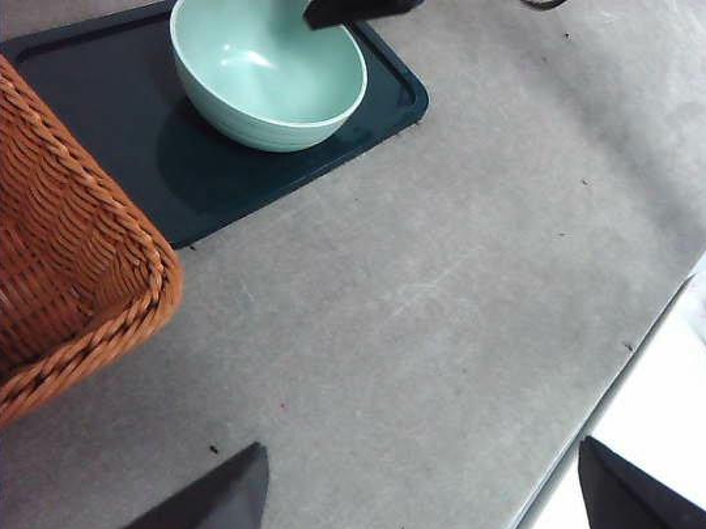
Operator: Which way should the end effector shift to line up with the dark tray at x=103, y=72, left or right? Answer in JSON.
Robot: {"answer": "left"}
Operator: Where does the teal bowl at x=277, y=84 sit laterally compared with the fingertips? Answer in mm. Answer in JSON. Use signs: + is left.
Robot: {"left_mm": 108}
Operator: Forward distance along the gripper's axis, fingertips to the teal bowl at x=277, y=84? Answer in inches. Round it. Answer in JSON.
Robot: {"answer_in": 14}
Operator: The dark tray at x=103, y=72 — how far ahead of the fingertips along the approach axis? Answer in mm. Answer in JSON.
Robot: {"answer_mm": 306}
